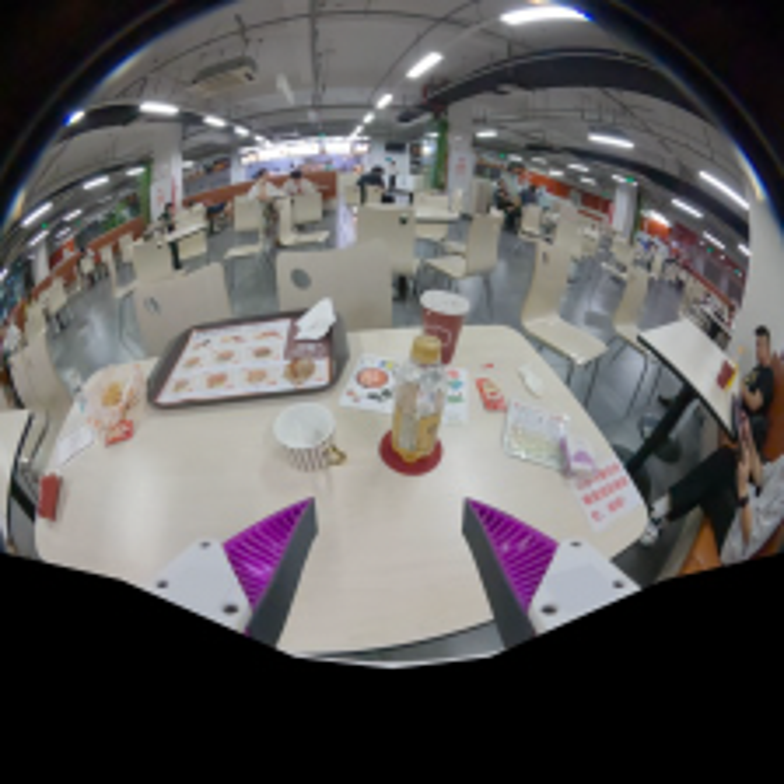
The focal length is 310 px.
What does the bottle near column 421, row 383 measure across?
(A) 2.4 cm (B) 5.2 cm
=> (B) 5.2 cm
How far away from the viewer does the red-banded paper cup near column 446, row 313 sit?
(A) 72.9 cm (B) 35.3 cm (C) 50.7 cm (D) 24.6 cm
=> (C) 50.7 cm
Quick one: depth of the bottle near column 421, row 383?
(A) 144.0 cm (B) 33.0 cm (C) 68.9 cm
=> (B) 33.0 cm
